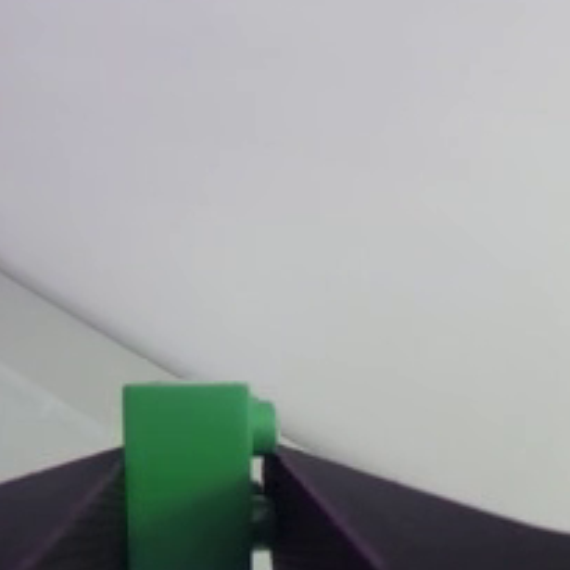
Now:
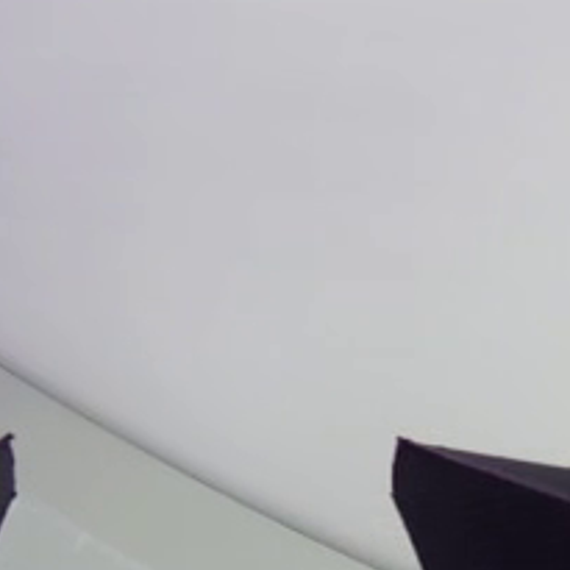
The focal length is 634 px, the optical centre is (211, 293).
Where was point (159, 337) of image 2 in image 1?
[150, 230]
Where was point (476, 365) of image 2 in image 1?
[474, 261]
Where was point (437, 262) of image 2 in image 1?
[436, 151]
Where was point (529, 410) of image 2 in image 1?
[529, 311]
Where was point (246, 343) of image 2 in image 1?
[237, 234]
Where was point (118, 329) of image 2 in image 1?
[108, 223]
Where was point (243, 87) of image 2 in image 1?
out of view
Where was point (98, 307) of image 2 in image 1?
[89, 200]
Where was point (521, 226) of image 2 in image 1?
[522, 116]
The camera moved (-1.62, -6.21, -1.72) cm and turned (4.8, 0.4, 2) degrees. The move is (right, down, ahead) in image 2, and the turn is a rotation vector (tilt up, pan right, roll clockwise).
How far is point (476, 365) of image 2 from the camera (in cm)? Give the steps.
Same point in image 1: (474, 261)
Lens distortion: too large to triangulate
Depth ≈ 57.5 cm
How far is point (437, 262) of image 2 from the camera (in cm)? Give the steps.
Same point in image 1: (436, 151)
Lens distortion: too large to triangulate
Depth ≈ 57.1 cm
